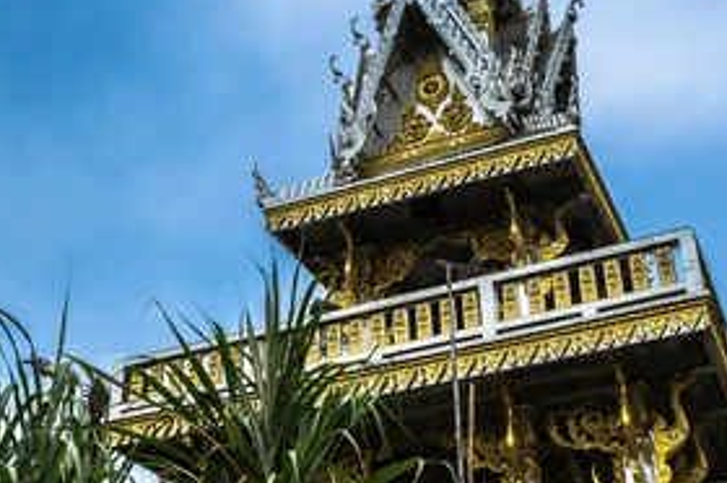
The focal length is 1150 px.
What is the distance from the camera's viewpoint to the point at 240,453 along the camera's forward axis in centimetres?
403

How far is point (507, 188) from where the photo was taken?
12465 mm

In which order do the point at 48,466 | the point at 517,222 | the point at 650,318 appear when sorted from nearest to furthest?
the point at 48,466 < the point at 650,318 < the point at 517,222

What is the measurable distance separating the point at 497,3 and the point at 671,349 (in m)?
6.85

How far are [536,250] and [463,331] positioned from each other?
2.43 metres

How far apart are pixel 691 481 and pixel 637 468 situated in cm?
113

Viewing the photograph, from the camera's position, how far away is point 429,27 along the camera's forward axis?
1440cm

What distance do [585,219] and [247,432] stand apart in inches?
378

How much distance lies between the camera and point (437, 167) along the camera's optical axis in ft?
41.3

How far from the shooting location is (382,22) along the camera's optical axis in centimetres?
1481

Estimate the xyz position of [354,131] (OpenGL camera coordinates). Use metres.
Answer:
(-0.10, 1.31, -13.72)

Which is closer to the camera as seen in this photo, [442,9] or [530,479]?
[530,479]

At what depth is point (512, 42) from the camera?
49.4 ft

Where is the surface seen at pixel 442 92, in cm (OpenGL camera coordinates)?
(96, 180, -1393)

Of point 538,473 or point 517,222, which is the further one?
point 517,222

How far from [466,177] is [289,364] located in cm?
838

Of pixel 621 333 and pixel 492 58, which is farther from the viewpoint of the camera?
pixel 492 58

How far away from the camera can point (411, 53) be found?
14.5 meters

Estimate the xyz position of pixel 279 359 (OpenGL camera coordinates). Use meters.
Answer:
(-0.31, -0.43, -4.19)

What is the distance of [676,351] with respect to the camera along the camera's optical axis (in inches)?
390

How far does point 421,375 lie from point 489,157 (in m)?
3.02

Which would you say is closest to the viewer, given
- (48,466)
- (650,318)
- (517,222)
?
(48,466)

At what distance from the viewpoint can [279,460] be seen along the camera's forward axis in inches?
160
